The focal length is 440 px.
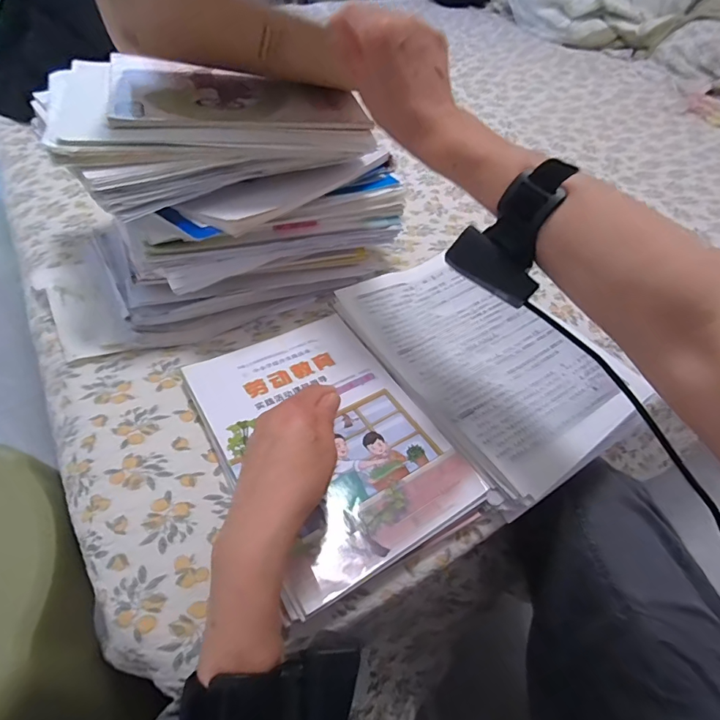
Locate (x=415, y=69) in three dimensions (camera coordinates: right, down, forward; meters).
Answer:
(0.041, -0.216, 0.330)

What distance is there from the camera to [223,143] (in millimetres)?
423

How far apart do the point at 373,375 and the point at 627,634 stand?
1.112ft

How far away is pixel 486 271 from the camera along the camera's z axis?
333 millimetres

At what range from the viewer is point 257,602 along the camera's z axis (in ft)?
0.795

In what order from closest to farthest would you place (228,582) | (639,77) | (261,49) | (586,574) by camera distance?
(228,582) < (261,49) < (586,574) < (639,77)

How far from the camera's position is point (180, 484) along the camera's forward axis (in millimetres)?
381

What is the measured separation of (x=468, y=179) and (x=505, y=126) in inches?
32.30

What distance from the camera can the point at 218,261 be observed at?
46.7 cm

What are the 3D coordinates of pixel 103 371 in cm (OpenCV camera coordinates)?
(-26.5, 1.2, 45.7)

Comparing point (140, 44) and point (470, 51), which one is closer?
point (140, 44)

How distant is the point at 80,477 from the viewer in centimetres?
39.0

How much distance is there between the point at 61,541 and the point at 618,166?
3.678 feet

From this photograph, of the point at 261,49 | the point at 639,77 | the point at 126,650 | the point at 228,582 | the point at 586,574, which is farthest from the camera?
the point at 639,77

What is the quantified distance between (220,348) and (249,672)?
33.9 centimetres

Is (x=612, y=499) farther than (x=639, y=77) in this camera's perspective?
No

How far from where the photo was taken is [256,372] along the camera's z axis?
45.7 cm

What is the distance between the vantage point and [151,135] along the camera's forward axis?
40.1cm

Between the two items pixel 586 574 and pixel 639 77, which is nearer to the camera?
pixel 586 574

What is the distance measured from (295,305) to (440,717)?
0.686 meters

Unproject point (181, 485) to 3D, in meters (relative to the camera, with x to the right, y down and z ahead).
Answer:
(-0.154, 0.108, 0.381)

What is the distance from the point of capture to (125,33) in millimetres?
410

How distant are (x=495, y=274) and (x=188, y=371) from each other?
0.306 meters
